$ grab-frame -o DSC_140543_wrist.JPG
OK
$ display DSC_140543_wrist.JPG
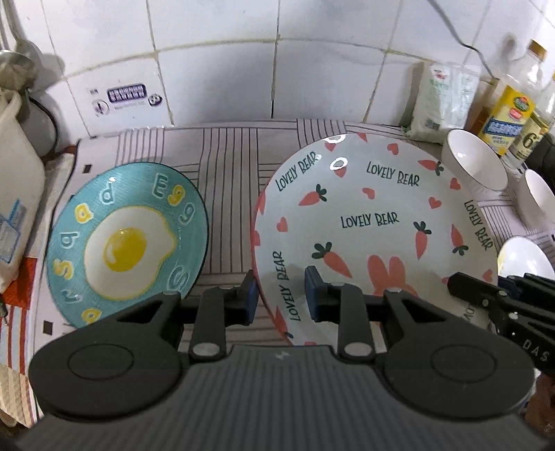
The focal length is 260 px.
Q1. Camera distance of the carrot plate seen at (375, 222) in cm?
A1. 19.1 cm

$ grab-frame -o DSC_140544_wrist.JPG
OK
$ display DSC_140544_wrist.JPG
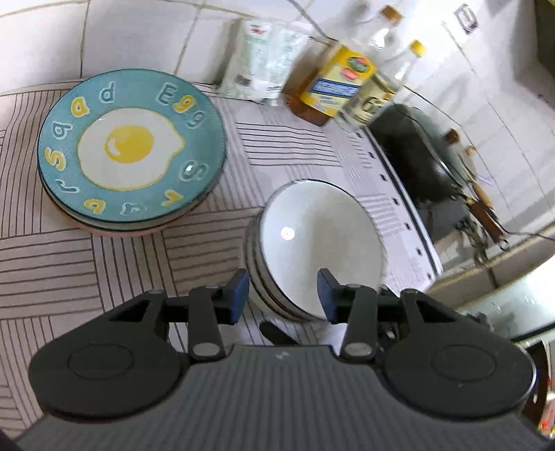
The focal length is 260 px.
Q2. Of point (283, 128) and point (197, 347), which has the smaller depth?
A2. point (197, 347)

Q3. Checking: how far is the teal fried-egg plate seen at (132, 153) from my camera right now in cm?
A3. 22.7 cm

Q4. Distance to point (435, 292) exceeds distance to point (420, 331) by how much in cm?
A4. 107.9 cm

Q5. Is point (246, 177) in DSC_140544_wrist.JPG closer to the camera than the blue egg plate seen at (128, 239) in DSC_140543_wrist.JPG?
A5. no

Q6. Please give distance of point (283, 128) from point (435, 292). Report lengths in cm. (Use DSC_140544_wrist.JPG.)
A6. 120.7 cm

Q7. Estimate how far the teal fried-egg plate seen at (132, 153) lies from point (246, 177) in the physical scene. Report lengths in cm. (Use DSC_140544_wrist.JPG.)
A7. 14.1 cm

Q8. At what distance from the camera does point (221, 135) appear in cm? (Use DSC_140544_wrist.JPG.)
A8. 25.7 cm

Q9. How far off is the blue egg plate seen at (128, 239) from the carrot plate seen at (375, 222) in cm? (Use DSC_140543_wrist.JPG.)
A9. 23.7 cm

